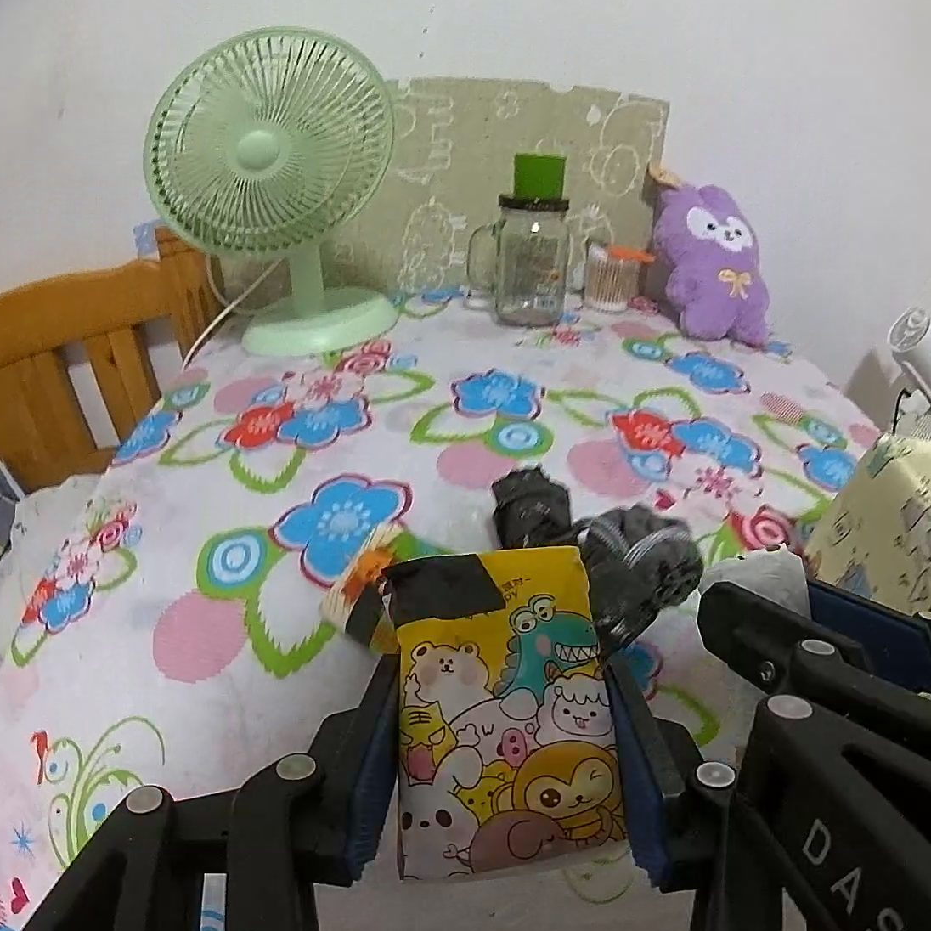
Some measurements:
Input: In the camera's image, would moving the purple plush bunny straight to the right head it toward the yellow cartoon tissue pack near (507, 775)?
Output: No
Input: Tap the yellow cartoon tissue pack on its side nearest the purple plush bunny. Does it scoot right or left as the camera sees it?
Output: Left
Input: Plotting raw top-origin pixel (x, y) centers on a standard y-up chart, which point sits nearer the chart's bottom, the yellow cartoon tissue pack or the purple plush bunny?
Output: The purple plush bunny
Input: Which of the purple plush bunny or the yellow cartoon tissue pack would leave more free room in a box after being packed?
Output: The yellow cartoon tissue pack
Input: Which is more likely to get stuck when fed through a small hole, the purple plush bunny or the yellow cartoon tissue pack?
Output: The purple plush bunny
